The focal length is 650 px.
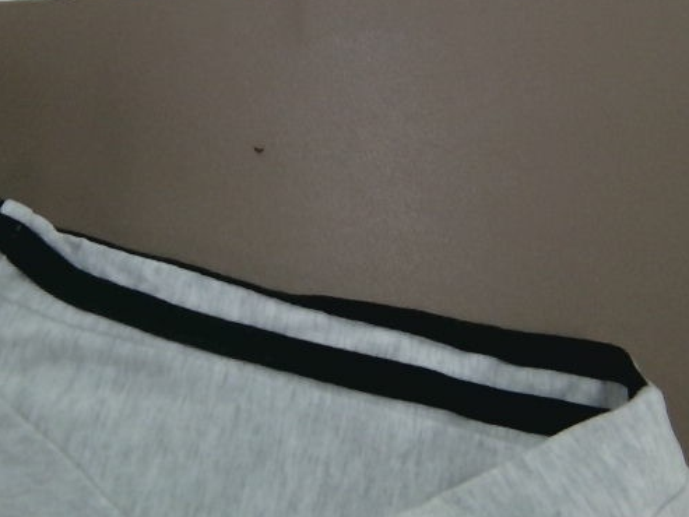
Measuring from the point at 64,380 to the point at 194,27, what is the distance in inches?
5.71

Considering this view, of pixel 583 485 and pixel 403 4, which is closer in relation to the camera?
pixel 583 485

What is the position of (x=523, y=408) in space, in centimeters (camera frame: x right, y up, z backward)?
(5.6, -4.7, -20.6)

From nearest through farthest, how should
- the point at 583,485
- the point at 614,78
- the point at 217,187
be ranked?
1. the point at 583,485
2. the point at 217,187
3. the point at 614,78

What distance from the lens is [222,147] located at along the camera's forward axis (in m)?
0.236

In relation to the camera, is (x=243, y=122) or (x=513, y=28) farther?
(x=513, y=28)

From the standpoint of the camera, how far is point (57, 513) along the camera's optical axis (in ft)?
0.606

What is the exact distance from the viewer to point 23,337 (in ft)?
0.657

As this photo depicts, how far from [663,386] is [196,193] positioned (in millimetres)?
172

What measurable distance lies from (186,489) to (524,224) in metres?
0.145

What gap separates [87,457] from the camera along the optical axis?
7.51 inches

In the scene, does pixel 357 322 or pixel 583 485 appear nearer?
pixel 583 485

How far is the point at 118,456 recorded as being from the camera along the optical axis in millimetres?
192

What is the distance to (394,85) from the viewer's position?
254mm

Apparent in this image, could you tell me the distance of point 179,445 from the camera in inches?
7.67

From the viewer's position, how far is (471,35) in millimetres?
268

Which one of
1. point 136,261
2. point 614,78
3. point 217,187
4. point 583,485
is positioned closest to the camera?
point 583,485

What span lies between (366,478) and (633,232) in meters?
0.133

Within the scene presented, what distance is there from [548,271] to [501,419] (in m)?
0.058

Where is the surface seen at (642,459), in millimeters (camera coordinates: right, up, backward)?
(81, -55, -181)

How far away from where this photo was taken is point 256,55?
254 millimetres

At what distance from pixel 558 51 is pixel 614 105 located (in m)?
0.033

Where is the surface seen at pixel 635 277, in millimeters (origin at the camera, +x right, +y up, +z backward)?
(104, -7, -233)
